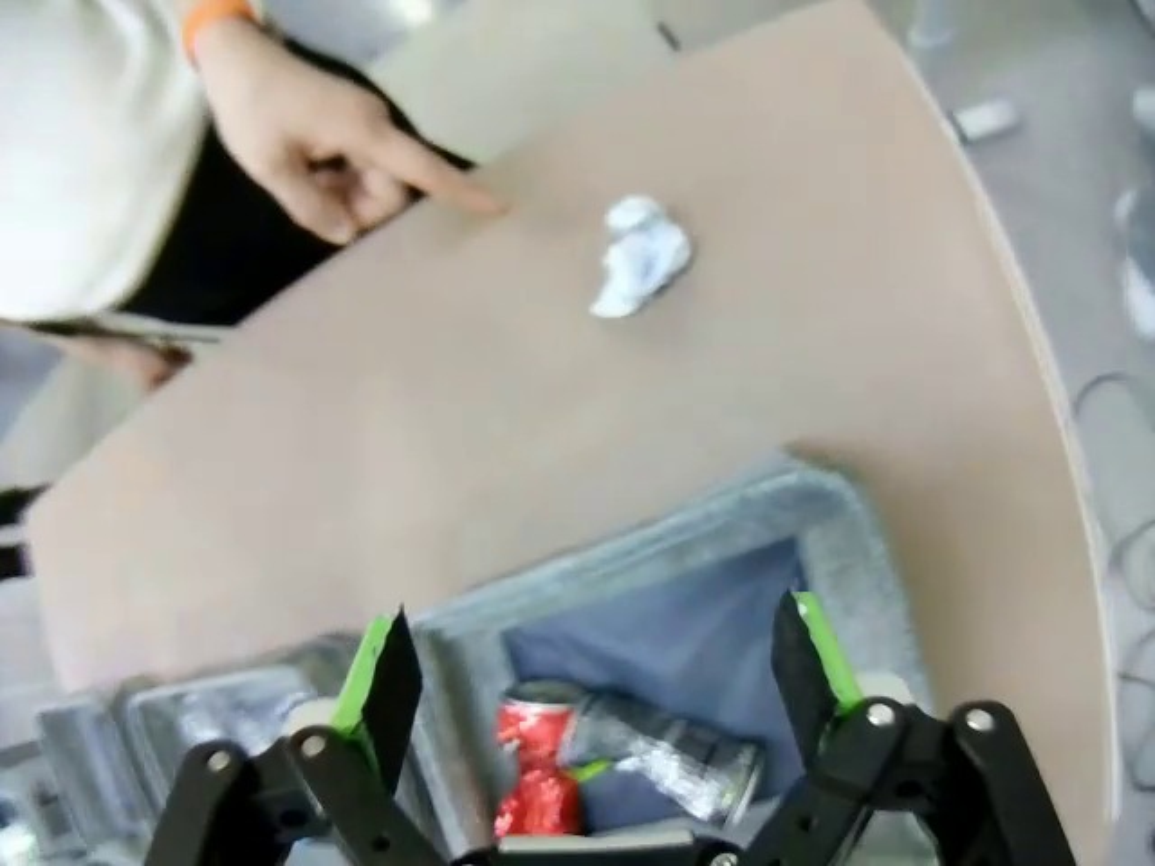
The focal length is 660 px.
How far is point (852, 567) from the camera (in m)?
0.280
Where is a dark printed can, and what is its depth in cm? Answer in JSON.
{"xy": [672, 751], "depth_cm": 34.2}
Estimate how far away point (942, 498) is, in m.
0.323
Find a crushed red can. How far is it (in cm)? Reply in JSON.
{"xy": [538, 747], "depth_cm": 36.5}
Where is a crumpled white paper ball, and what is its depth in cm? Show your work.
Location: (641, 253)
Edge pixels: (636, 310), (654, 199)
Apparent size = sqrt((654 - 636)^2 + (310 - 199)^2) = 112 px
Real size: about 6.7 cm
Distance from the camera = focal length * real size / apparent size = 660 * 6.7 / 112 = 39.5 cm
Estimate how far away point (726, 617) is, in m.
0.364
